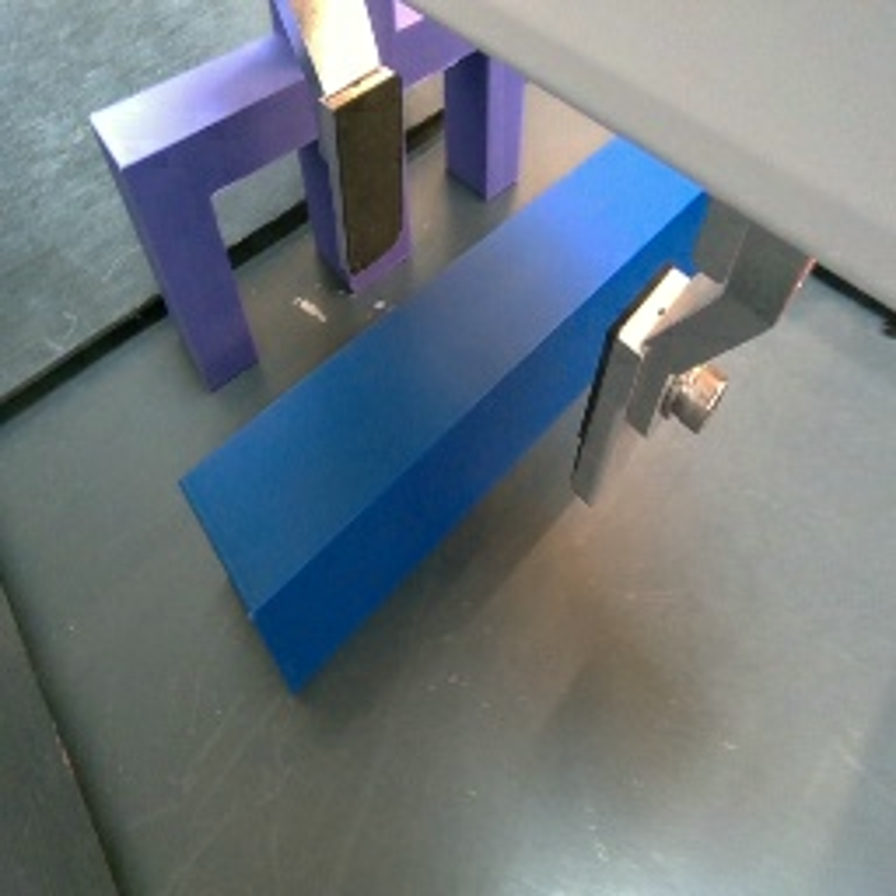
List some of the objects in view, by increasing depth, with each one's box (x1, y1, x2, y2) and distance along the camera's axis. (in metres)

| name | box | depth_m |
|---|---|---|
| blue rectangular block | [182, 140, 704, 690] | 0.130 |
| purple block | [91, 0, 522, 388] | 0.154 |

